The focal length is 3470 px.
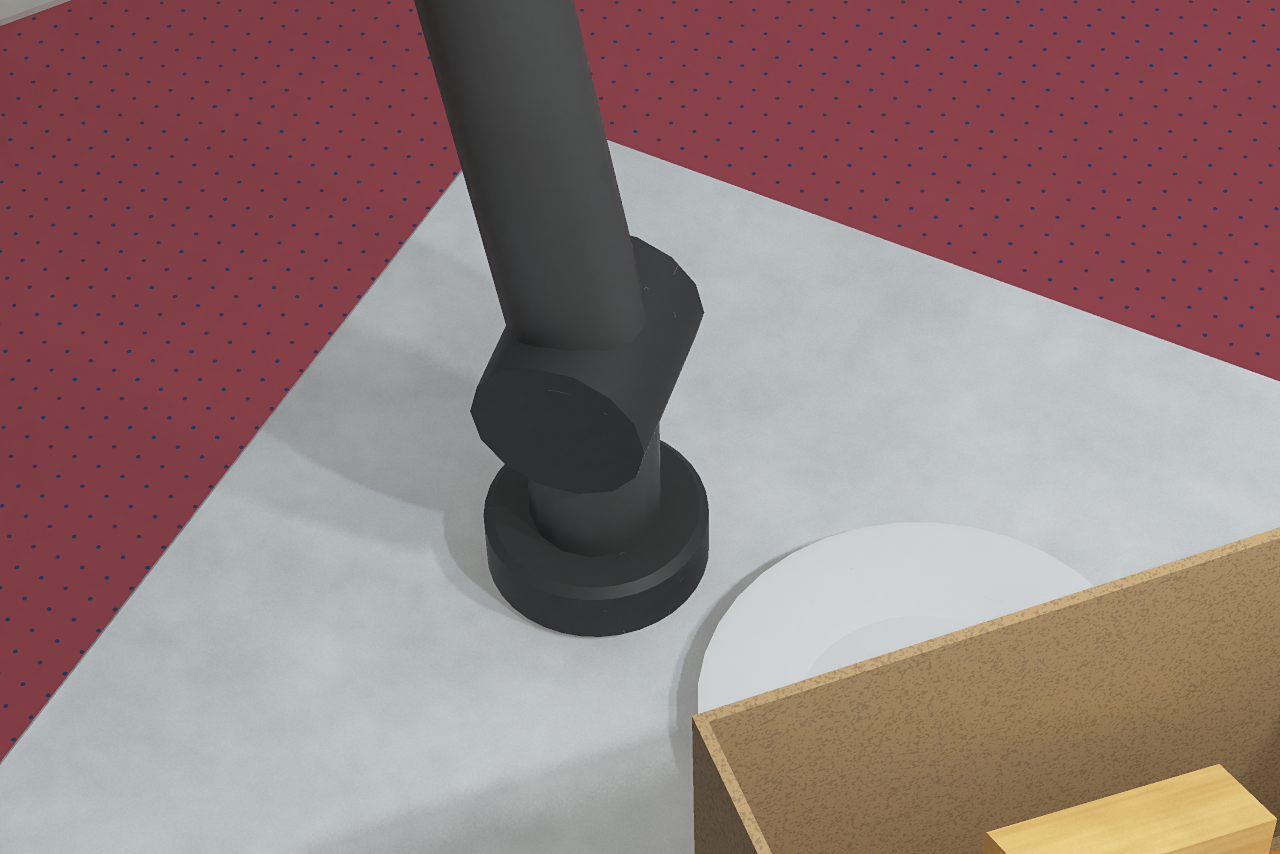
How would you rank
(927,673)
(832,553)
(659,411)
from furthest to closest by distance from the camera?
(832,553)
(659,411)
(927,673)

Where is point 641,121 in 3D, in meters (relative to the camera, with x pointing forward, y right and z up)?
(3.054, 0.001, 0.269)

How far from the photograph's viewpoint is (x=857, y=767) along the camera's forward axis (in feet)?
4.34

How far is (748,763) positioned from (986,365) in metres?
0.42

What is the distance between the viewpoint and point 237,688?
1.55 metres

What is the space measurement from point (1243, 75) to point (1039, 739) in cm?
181.1

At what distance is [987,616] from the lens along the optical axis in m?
1.56

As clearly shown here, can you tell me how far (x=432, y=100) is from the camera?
307.7 centimetres

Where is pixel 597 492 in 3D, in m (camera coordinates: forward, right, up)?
(1.493, -0.018, -0.028)

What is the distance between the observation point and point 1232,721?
140.1 centimetres

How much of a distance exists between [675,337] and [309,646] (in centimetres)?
22.9

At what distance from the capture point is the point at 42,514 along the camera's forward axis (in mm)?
2779

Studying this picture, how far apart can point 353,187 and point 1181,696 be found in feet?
5.67

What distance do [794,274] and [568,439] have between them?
0.891 feet

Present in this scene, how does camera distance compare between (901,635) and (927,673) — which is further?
(901,635)

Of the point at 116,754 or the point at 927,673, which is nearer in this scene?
the point at 927,673

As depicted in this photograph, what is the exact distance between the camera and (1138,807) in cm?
134.3

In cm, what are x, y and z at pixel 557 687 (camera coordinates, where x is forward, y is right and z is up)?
(154.9, -3.7, -11.6)

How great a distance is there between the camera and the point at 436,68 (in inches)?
53.56

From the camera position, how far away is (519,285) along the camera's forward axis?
56.21 inches

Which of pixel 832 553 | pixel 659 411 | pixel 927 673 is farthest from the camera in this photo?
pixel 832 553

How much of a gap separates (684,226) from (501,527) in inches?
9.34
